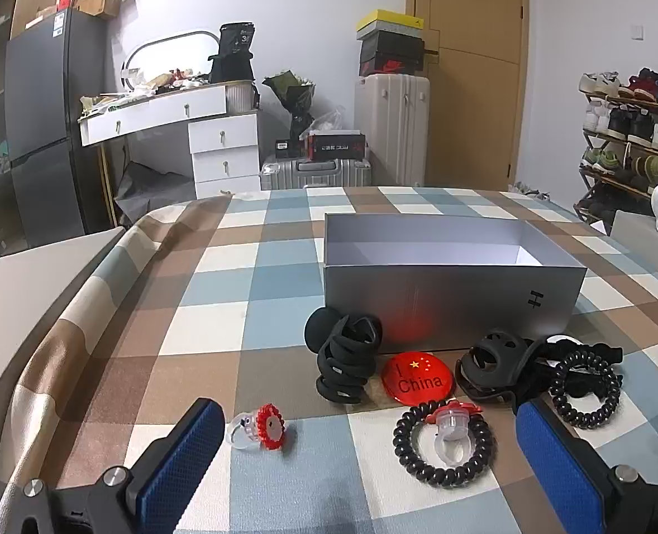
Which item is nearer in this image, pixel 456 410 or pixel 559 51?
pixel 456 410

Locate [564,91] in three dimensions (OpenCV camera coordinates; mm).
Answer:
(1406, -1163, 1567)

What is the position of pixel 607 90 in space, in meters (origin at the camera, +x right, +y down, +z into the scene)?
(1.216, -0.871, 1.029)

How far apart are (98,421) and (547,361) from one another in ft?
0.943

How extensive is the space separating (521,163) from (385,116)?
1264 mm

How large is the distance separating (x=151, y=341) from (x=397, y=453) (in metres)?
0.196

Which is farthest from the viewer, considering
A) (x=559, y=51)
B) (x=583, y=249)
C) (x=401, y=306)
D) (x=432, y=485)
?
(x=559, y=51)

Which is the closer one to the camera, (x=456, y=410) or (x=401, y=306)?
(x=456, y=410)

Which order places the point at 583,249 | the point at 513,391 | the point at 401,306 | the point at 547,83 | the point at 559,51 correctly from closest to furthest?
1. the point at 513,391
2. the point at 401,306
3. the point at 583,249
4. the point at 559,51
5. the point at 547,83

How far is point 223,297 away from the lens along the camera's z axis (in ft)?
0.954

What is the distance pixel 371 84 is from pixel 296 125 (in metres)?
0.500

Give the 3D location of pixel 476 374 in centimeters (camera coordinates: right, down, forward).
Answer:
(7.9, 5.7, 16.8)

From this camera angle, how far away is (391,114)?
1.530 meters

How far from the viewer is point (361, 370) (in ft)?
0.549

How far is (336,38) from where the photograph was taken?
1.717m

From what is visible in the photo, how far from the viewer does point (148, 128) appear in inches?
56.50

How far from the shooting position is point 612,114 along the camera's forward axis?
101.9 cm

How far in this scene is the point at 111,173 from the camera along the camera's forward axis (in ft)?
5.417

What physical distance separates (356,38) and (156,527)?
7.236ft

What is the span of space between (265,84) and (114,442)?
75.92 inches

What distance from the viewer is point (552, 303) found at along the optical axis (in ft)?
0.663

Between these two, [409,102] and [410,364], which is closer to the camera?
[410,364]

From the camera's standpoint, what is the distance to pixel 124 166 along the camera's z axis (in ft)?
5.895
